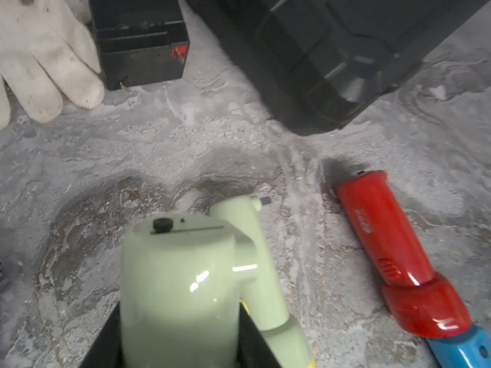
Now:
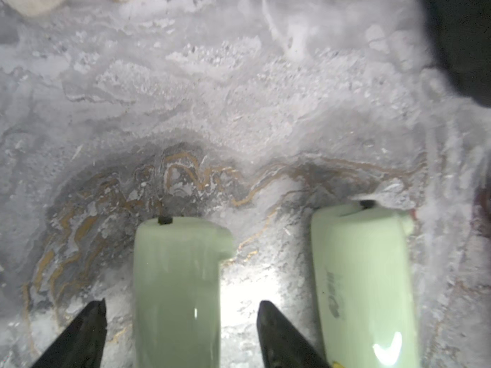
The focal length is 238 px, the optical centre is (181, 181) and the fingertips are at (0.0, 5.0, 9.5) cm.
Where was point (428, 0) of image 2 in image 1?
[259, 86]
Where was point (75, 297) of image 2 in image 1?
[67, 279]
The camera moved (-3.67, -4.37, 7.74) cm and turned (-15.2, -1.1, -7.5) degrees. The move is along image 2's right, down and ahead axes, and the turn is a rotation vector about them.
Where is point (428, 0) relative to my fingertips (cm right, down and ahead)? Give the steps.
Match in image 1: (259, 86)
Lens distortion: small
With the camera's turn undone = (259, 86) rotated by (15.2, 1.1, 7.5) degrees = (295, 15)
Disparity in x = 295 - 428 = -133 px
Pixels from centre = 295 - 181 = 114 px
Depth = (focal length * move right - pixels from centre * move ahead) / disparity = (238 * (-3.67) - 114 * 7.74) / (-133) = (-873.46 - 882.36) / (-133) = -1755.82 / (-133) = 13.2 cm
Right of the camera ≈ 13.8 cm
Down from the camera ≈ -9.4 cm
From the fingertips = (right, down, depth) - fingertips = (13.8, -9.4, 13.2) - (0.0, 5.0, 9.5) = (13.8, -14.4, 3.7) cm
If I closed now, would that point be between the fingertips? no
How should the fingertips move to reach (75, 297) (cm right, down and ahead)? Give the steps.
Match in image 1: (67, 279)
Lens distortion: small
With the camera's turn undone = (67, 279) rotated by (15.2, 1.1, 7.5) degrees = (72, 197)
Disparity in y = 197 - 297 = -100 px
Pixels from centre = 197 - 181 = 16 px
Depth = (focal length * move down - pixels from centre * move ahead) / disparity = (238 * (-4.37) - 16 * 7.74) / (-100) = (-1040.06 - 123.84) / (-100) = -1163.9 / (-100) = 11.6 cm
Right of the camera ≈ -5.2 cm
Down from the camera ≈ 5.3 cm
From the fingertips = (right, down, depth) - fingertips = (-5.2, 5.3, 11.6) - (0.0, 5.0, 9.5) = (-5.2, 0.3, 2.1) cm
If I closed now, would that point be between the fingertips? no
